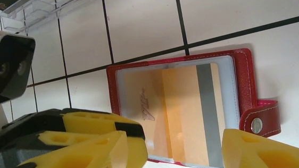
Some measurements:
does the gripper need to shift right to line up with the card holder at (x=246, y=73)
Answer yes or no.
yes
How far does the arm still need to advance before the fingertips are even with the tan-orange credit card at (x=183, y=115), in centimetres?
8.0 centimetres
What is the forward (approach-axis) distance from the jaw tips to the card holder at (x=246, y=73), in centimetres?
7.4 centimetres
